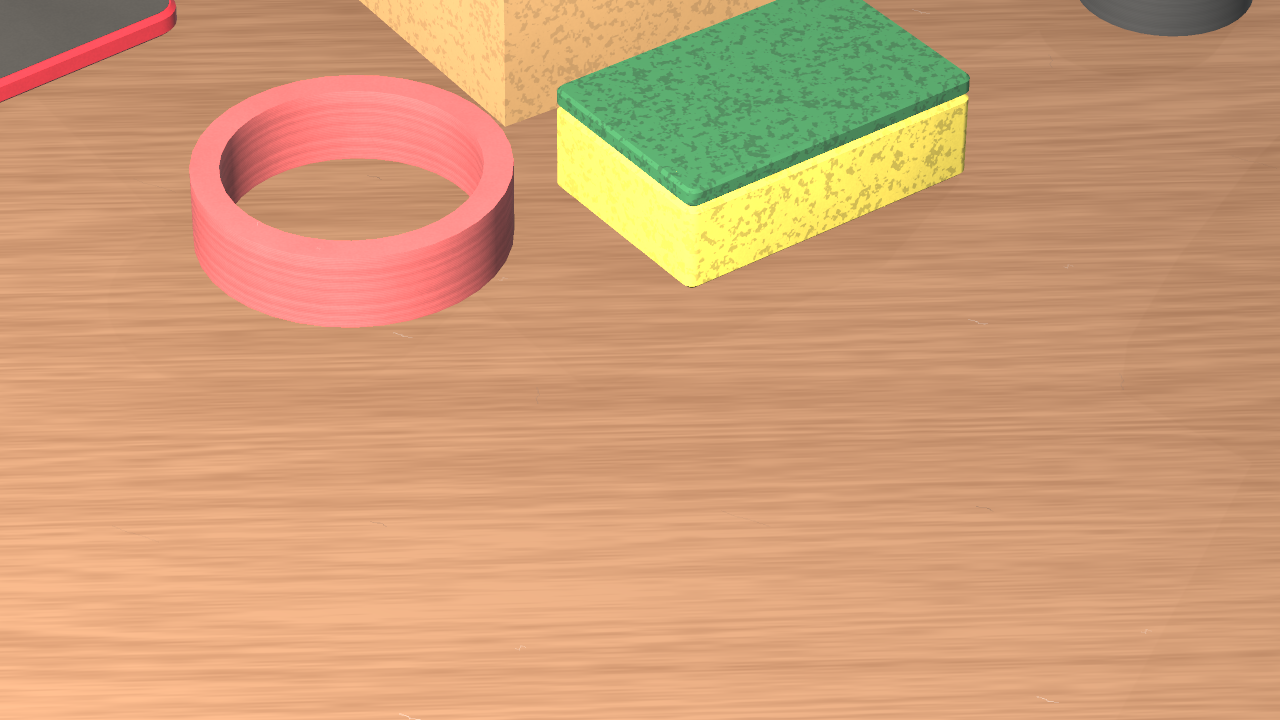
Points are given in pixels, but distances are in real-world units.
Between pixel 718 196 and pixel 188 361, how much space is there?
0.156 m

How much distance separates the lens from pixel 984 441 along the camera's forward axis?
4.191 feet

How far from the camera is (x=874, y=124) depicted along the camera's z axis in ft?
4.405

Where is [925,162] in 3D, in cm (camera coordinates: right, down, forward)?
(8.4, -5.8, 136.5)

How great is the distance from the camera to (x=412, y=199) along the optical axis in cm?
136.8

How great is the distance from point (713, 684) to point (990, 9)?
334 millimetres

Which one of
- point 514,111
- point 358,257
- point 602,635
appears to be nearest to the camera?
point 602,635

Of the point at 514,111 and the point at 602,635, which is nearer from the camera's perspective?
the point at 602,635

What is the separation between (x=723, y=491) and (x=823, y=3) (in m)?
0.195

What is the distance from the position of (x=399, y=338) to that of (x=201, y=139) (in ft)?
0.295

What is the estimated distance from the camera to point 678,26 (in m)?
1.419

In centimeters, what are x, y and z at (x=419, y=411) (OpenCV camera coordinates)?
(-6.1, 1.4, 128.6)

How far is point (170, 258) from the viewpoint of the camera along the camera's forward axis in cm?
134.3

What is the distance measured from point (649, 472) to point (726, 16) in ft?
0.701

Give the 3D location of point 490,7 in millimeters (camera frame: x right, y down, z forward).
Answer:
(-44, -104, 1381)

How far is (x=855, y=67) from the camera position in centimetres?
136.2

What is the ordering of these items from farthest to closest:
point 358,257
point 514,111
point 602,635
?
1. point 514,111
2. point 358,257
3. point 602,635

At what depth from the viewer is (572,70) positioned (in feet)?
4.602

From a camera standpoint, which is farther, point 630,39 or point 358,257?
point 630,39

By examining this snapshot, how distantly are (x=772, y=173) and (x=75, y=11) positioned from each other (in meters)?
0.242

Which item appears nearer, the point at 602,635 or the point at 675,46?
the point at 602,635

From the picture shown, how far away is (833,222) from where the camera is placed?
1353 mm

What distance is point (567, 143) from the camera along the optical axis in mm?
1357
